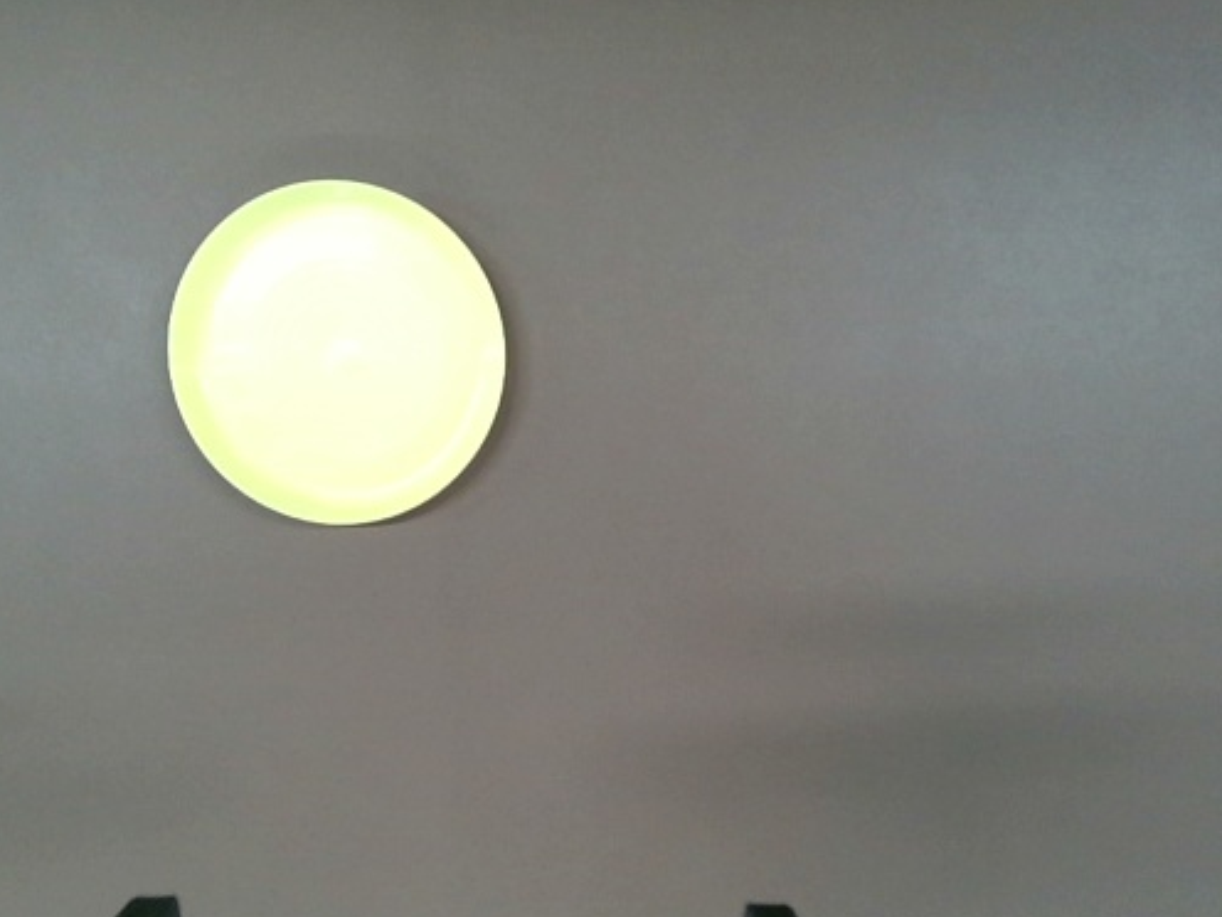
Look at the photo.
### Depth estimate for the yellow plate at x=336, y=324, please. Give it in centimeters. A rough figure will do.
53cm.

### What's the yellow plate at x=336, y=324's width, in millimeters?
183mm.

